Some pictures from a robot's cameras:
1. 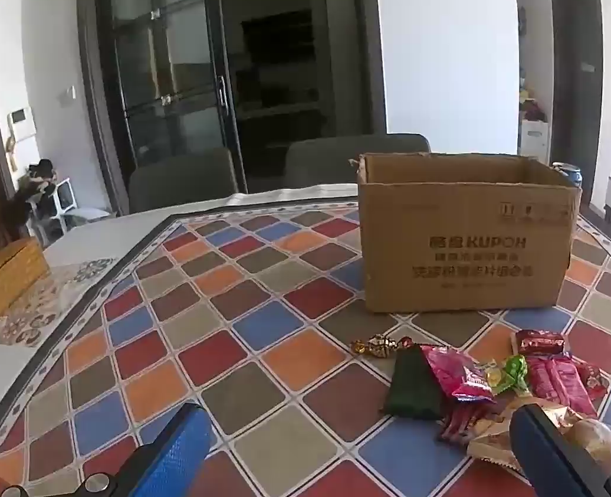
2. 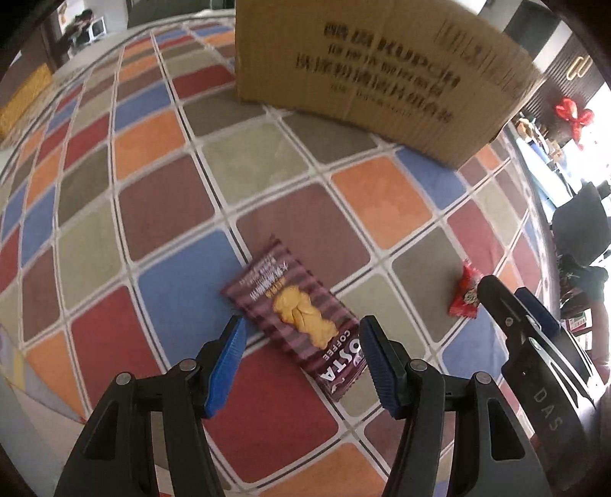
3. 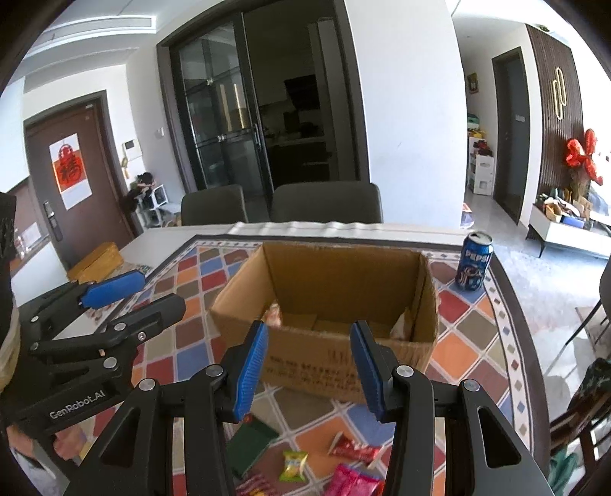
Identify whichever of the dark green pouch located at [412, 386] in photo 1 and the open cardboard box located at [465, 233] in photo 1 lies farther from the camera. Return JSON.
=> {"value": "open cardboard box"}
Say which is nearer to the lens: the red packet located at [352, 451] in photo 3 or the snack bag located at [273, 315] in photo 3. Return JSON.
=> {"value": "red packet"}
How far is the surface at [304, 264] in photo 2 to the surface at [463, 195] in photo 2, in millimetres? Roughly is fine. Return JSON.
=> {"value_mm": 176}
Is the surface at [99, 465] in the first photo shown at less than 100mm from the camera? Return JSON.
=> {"value": false}
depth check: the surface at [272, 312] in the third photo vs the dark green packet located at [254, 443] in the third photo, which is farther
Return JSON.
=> {"value": "surface at [272, 312] in the third photo"}
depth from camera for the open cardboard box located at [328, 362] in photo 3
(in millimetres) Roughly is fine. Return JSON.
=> {"value_mm": 211}
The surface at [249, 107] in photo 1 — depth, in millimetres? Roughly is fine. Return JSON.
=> {"value_mm": 3226}
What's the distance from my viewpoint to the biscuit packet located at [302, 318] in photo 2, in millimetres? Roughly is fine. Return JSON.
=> {"value_mm": 121}
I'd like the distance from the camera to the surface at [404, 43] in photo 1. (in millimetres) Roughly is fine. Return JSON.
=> {"value_mm": 1306}
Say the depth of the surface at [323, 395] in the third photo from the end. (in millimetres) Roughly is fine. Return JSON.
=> {"value_mm": 305}
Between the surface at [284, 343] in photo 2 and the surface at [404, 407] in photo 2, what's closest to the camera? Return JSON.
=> {"value": "surface at [404, 407] in photo 2"}
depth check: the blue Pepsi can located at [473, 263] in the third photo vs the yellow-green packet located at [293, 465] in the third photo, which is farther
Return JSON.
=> {"value": "blue Pepsi can"}
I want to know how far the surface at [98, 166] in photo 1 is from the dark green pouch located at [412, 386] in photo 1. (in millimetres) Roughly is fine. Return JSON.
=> {"value_mm": 2103}
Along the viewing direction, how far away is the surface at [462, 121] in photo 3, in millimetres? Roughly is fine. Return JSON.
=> {"value_mm": 915}
